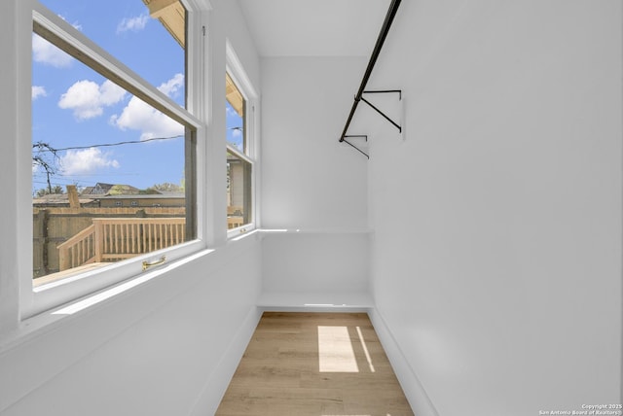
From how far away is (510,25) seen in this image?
0.69 metres

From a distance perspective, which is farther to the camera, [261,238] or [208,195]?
[261,238]

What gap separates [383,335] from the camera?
200 cm

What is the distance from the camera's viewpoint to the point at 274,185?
265 centimetres

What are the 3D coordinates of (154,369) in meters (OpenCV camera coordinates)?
(-0.48, 0.49, 0.87)

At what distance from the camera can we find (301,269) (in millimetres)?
2689

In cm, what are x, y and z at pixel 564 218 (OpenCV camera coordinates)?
(48, 2, 55)

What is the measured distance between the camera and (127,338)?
746 millimetres

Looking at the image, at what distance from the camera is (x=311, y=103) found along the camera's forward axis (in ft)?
8.66

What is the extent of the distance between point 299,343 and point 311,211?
1.12m

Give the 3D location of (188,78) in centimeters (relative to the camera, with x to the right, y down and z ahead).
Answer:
(-55, -58, 128)

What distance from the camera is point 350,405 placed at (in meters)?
1.43

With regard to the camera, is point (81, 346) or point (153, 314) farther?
point (153, 314)

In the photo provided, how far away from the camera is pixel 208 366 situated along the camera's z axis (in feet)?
4.33

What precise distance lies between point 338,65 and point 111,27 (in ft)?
7.07

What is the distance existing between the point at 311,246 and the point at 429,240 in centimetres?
159

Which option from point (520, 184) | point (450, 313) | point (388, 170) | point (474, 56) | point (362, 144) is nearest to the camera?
point (520, 184)

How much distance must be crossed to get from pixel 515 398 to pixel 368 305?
169 cm

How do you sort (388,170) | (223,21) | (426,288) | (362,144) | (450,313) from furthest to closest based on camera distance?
(362,144) > (388,170) > (223,21) > (426,288) > (450,313)

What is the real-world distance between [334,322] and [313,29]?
2345 millimetres

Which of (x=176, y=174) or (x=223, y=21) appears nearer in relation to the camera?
(x=176, y=174)

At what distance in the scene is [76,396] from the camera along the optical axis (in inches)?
23.1

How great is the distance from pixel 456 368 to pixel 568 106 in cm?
85
